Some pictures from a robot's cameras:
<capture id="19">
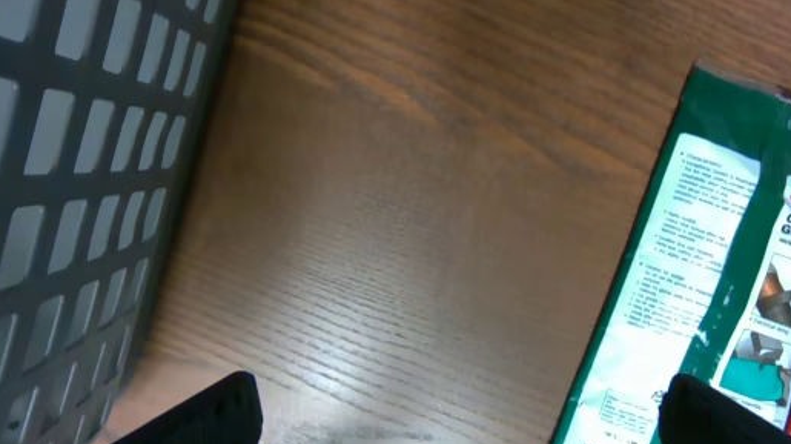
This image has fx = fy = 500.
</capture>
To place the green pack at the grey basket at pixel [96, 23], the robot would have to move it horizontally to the left in the image.
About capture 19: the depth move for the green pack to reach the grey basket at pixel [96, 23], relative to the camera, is closer
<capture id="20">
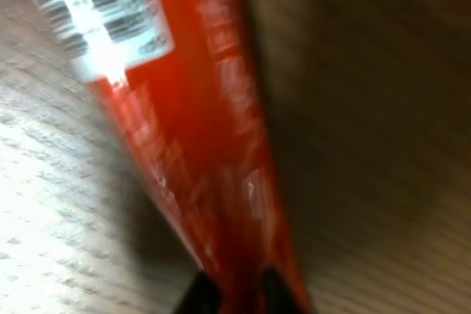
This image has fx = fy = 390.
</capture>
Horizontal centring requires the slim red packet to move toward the right.
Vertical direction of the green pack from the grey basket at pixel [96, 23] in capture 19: down
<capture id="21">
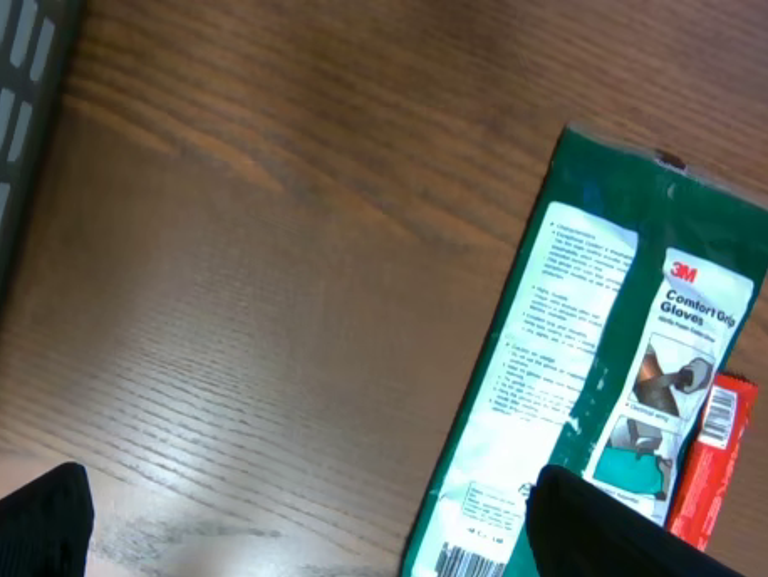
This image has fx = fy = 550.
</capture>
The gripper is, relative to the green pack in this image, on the left.
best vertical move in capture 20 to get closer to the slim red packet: up
